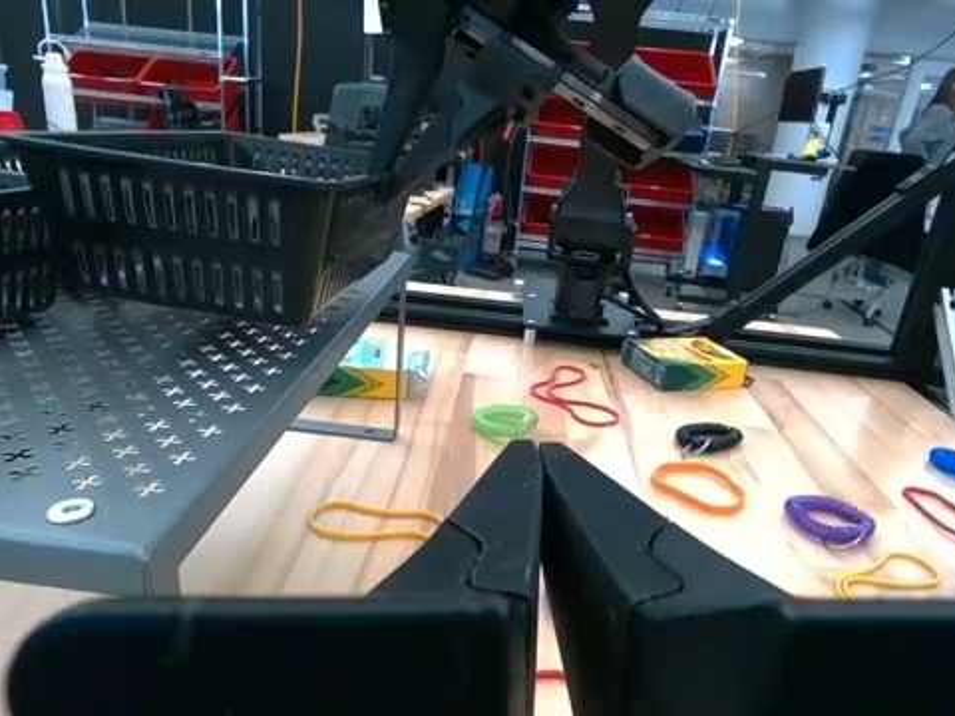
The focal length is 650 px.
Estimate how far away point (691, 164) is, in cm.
368.1
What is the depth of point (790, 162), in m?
3.478
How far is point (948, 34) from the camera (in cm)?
356.1
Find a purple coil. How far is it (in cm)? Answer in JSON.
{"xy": [840, 536], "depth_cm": 39.9}
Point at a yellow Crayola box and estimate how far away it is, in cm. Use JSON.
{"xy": [681, 364], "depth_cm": 60.6}
